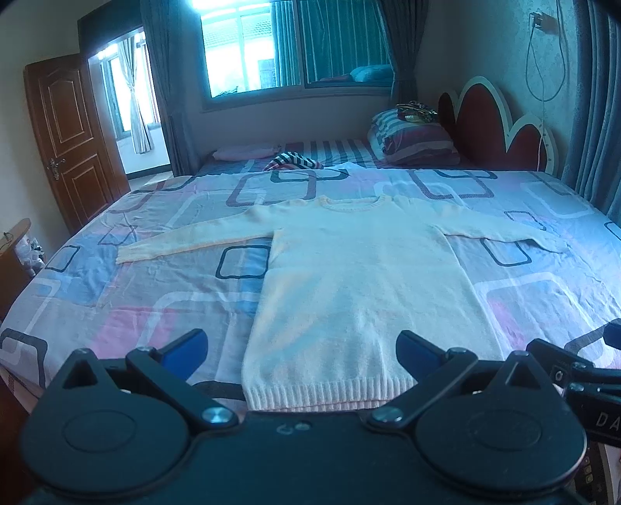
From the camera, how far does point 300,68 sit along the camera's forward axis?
6.624 feet

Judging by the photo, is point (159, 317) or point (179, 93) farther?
point (179, 93)

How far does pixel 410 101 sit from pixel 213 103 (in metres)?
1.641

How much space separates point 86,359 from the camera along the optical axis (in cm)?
7.5

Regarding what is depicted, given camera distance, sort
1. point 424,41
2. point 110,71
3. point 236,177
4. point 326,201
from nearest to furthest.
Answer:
point 326,201, point 236,177, point 424,41, point 110,71

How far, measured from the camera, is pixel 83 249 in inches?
25.43

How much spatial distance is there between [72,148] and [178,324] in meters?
2.631

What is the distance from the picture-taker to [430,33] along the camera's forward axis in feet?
5.442

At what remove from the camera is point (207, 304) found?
0.479m

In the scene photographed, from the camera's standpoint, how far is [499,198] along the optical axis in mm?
730

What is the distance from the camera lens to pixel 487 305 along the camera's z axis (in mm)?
423

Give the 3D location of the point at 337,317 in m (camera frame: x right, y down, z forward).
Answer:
(0.050, 0.081, 0.430)

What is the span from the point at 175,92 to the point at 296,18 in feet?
3.921

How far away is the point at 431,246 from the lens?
565 mm

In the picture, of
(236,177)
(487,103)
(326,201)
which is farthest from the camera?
(487,103)

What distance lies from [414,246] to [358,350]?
11.43 inches

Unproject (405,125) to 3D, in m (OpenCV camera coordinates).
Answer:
(0.668, -0.909, 1.663)

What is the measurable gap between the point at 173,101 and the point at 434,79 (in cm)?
220.5

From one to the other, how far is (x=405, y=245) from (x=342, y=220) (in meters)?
0.169

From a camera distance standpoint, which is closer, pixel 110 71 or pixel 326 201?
pixel 326 201

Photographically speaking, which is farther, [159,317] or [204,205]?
[204,205]

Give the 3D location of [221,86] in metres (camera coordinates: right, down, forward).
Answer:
(-0.825, -1.759, 2.400)

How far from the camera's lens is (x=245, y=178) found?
96.6 cm
